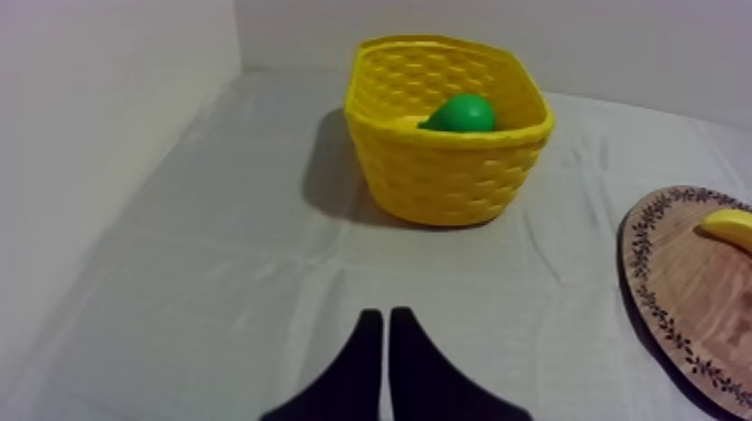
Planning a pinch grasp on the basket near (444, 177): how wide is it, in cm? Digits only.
17.4

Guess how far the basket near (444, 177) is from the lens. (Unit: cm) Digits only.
36.6

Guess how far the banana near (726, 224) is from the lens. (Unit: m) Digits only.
0.382

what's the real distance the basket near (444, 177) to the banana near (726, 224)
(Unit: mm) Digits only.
354

